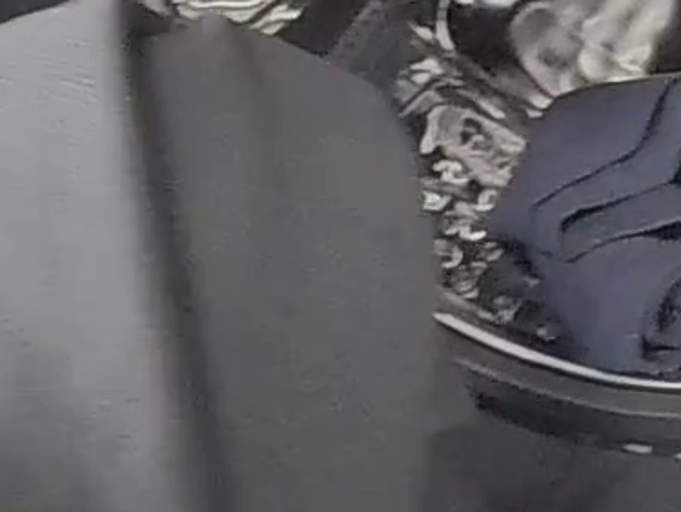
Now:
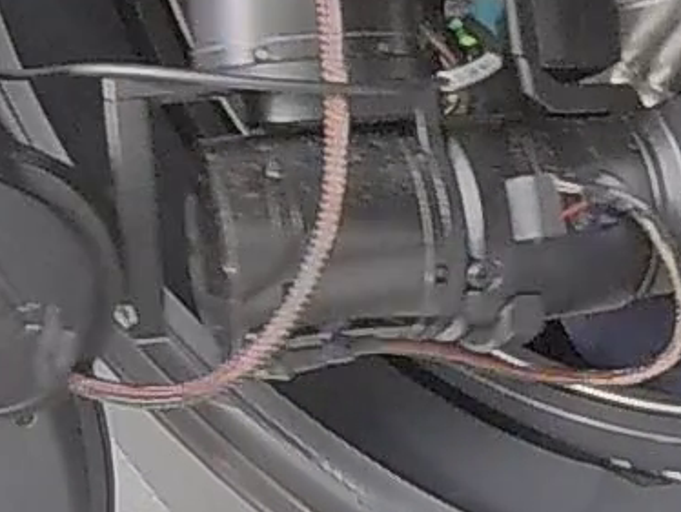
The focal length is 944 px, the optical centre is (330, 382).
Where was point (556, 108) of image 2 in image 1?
moved
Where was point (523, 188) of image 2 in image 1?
moved
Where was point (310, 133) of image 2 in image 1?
moved
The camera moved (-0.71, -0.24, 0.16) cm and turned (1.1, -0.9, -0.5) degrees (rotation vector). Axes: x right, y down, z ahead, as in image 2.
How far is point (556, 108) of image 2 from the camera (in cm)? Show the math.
Same point in image 1: it moved, so can't triangulate
Depth ≈ 23.5 cm
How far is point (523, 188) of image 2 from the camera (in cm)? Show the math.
Same point in image 1: it moved, so can't triangulate
Depth ≈ 22.2 cm
